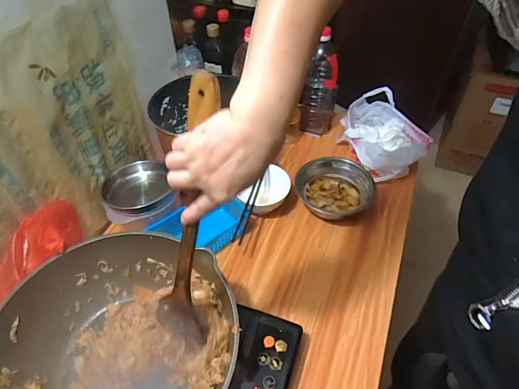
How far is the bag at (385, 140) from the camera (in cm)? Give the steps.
Edge pixels: (347, 108), (408, 173)
True size ≈ 22.0 cm
Apparent size = √((408 − 347)² + (173 − 108)²) = 89 px
Focal length ≈ 360 px
Distance = focal length × true size ÷ apparent size = 360 × 22.0 ÷ 89 = 89.0 cm
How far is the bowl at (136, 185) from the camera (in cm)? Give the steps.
Edge pixels: (101, 189), (171, 189)
True size ≈ 14.4 cm
Apparent size = 171 − 101 = 70 px
Distance = focal length × true size ÷ apparent size = 360 × 14.4 ÷ 70 = 74.1 cm
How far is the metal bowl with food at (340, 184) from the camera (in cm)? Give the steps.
Edge pixels: (295, 188), (375, 188)
True size ≈ 18.0 cm
Apparent size = 375 − 295 = 80 px
Distance = focal length × true size ÷ apparent size = 360 × 18.0 ÷ 80 = 81.0 cm
